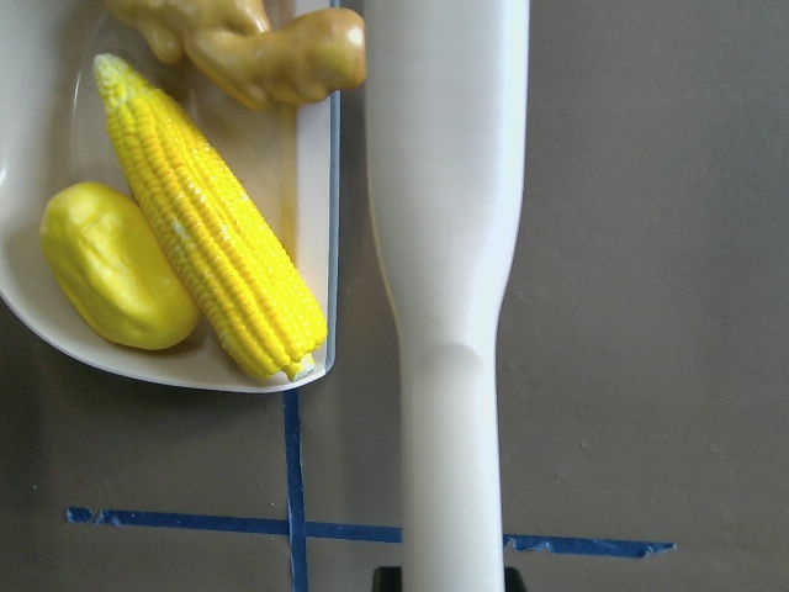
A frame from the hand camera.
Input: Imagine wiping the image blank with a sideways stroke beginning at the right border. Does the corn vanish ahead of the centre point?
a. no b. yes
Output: a
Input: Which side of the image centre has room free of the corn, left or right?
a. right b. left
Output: a
